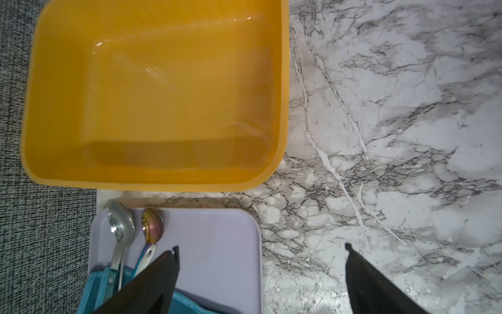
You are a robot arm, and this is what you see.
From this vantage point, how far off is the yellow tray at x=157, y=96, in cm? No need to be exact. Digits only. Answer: 27
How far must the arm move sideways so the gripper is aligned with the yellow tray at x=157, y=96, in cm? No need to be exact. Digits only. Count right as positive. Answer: -15
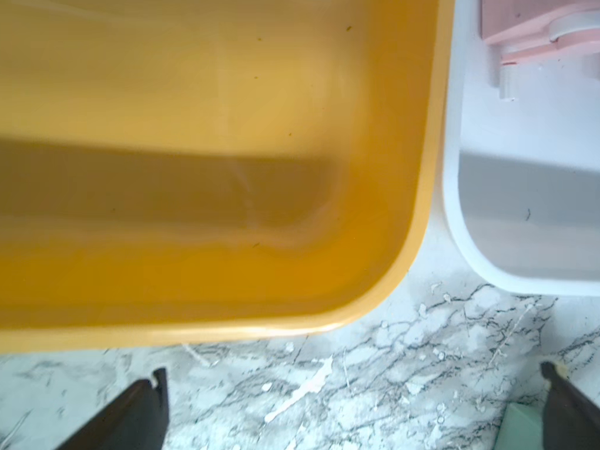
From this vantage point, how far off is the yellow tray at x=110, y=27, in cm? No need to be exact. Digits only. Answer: 18
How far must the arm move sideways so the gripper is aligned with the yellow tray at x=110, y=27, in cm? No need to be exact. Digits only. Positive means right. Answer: -11
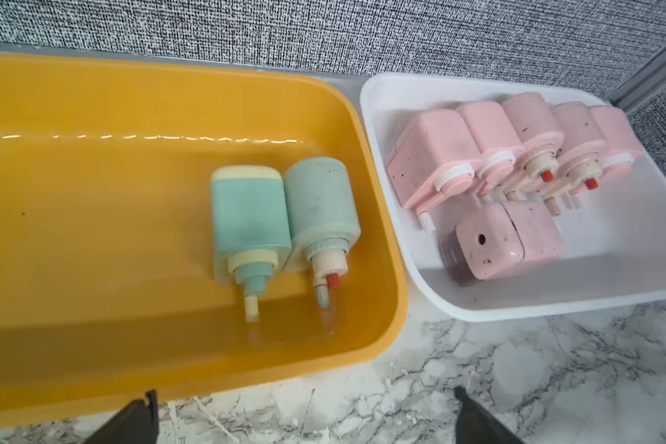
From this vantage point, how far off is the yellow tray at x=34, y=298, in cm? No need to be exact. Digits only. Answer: 24
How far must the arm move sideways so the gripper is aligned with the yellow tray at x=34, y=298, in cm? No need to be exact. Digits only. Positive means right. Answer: -20
